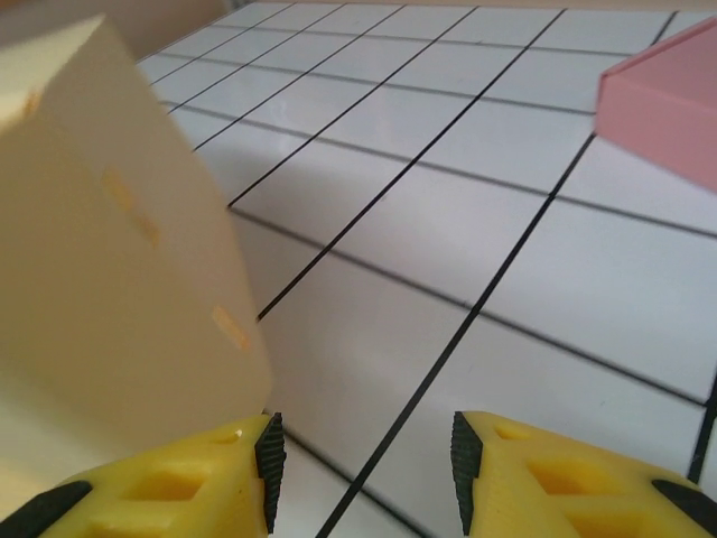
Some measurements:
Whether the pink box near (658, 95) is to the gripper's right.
Yes

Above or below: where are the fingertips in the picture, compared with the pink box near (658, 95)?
Below

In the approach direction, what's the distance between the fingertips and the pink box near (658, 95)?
20 centimetres

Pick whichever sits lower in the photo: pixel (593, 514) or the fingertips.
Pixel (593, 514)

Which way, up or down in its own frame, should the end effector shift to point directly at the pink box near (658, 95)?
Up

